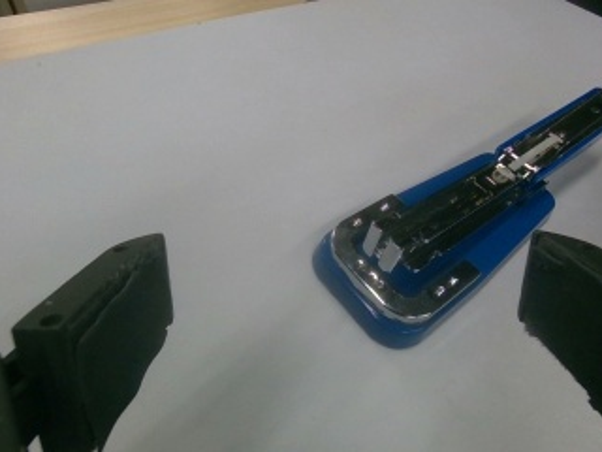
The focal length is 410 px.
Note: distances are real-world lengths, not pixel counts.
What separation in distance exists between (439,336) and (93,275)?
5.32 inches

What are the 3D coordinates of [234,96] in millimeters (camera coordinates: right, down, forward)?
(-41, -78, 249)

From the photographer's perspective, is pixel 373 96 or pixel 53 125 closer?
pixel 53 125

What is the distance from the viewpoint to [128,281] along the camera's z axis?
77 mm

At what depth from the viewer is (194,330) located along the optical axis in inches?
6.02

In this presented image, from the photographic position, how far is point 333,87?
0.887ft

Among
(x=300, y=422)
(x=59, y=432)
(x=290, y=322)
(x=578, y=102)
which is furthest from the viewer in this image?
(x=578, y=102)

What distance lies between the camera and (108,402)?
0.07 meters

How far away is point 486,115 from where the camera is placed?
27.6 cm

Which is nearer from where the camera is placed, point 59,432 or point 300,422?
point 59,432

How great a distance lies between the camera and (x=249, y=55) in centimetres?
28.1

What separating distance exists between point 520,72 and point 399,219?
25.1cm

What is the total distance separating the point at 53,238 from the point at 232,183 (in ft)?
0.27

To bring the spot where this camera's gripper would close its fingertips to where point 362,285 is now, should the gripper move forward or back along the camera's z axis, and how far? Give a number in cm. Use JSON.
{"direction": "forward", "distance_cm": 4.4}

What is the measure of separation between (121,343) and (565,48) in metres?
0.44

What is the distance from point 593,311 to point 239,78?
23.8 centimetres

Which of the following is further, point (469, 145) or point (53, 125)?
point (469, 145)

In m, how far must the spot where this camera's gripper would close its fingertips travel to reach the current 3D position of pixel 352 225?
0.06

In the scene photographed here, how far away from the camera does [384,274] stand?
15.9cm

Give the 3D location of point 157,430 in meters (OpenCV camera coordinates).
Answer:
(-0.046, 0.065, 0.130)

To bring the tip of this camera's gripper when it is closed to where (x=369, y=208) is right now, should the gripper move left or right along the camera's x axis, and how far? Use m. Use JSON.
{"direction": "right", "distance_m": 0.020}

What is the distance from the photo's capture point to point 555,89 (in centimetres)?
31.5

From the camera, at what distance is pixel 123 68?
9.86 inches

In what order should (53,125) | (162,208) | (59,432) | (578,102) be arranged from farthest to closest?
(578,102), (53,125), (162,208), (59,432)

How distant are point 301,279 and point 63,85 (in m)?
0.18

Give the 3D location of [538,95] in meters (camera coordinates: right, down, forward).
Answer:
(0.180, -0.099, 0.306)

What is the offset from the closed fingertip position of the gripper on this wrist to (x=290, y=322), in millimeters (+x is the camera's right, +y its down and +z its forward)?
(-15, 30, 46)
